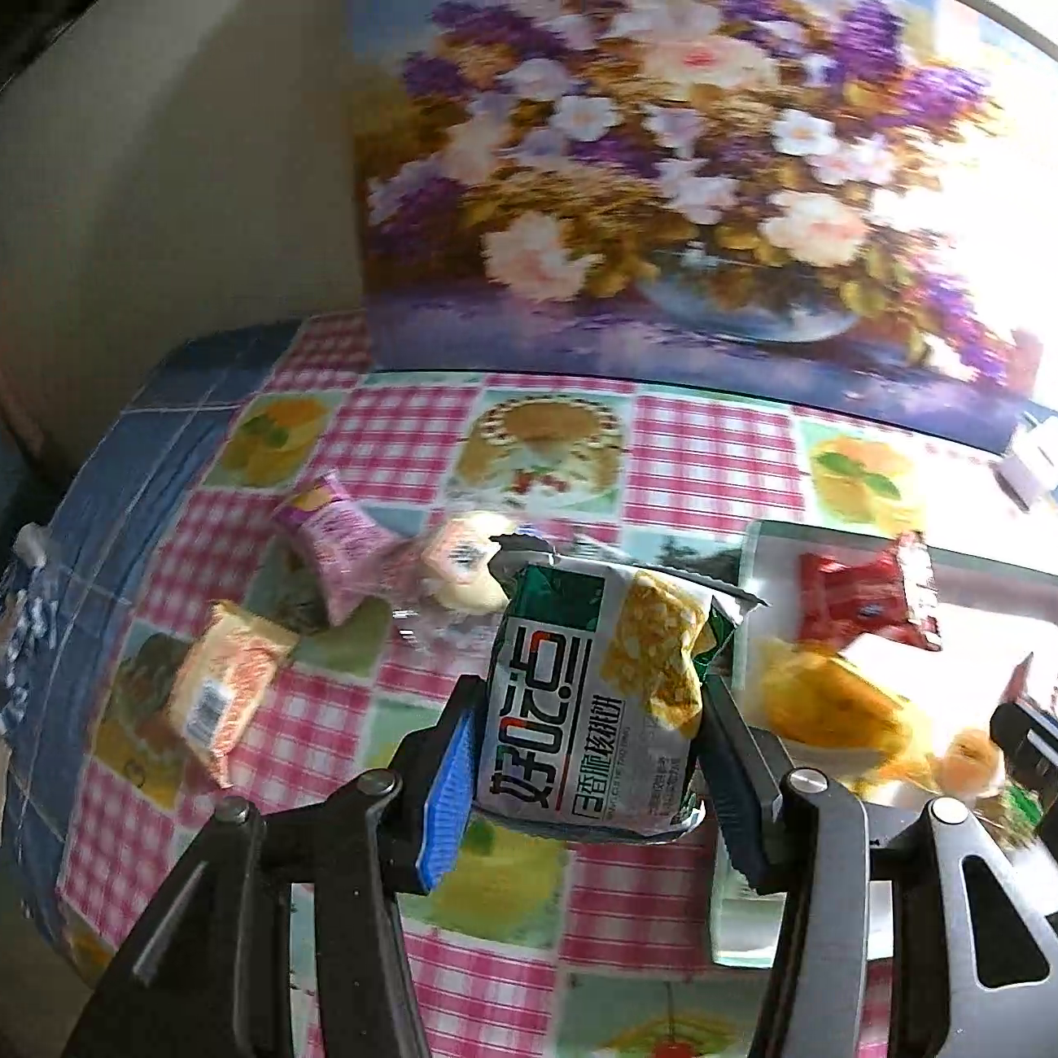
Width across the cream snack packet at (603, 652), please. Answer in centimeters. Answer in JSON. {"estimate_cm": 4.7}
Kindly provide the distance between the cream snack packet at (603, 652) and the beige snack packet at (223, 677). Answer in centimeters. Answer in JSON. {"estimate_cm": 24.4}
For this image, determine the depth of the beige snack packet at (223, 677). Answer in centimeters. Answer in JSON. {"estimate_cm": 22.3}
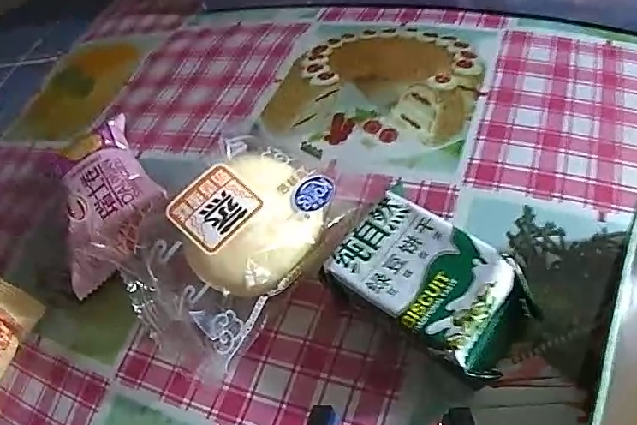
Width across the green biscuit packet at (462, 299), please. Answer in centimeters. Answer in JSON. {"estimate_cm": 4.1}
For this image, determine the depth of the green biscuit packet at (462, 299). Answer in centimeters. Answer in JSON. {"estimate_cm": 17.2}
